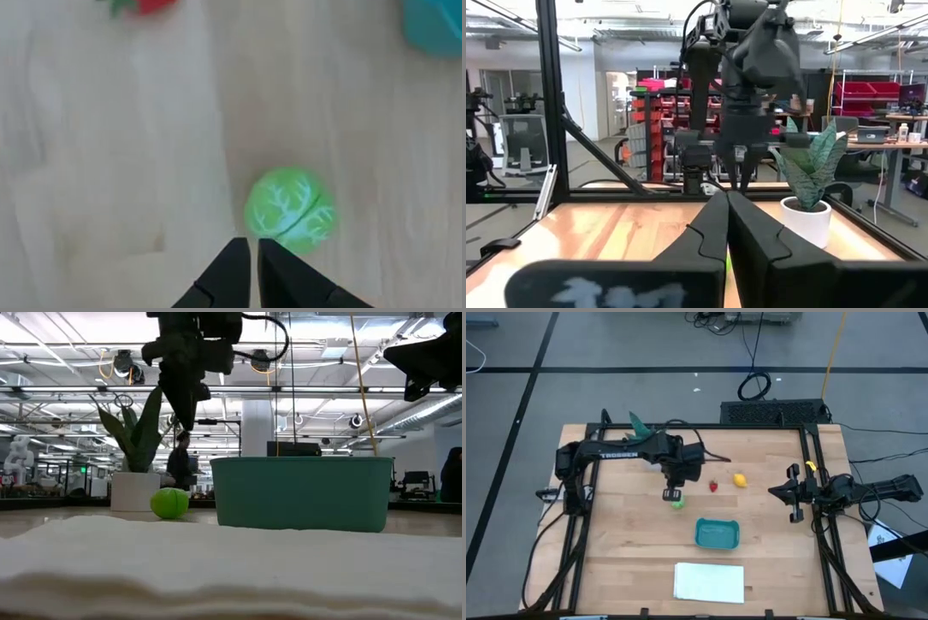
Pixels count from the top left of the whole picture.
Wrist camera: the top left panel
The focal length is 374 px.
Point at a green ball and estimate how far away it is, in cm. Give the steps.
Position in the image: (289, 208)
Endpoints: (251, 189), (336, 228)
Size in the image = √((336 - 251)² + (228 - 189)²) = 94 px
Physical size ≈ 5.3 cm
Distance from the camera = focal length × physical size / size in the image = 374 × 5.3 / 94 = 21.1 cm
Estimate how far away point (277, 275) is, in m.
0.082
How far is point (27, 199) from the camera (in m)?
0.239
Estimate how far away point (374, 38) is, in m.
0.220
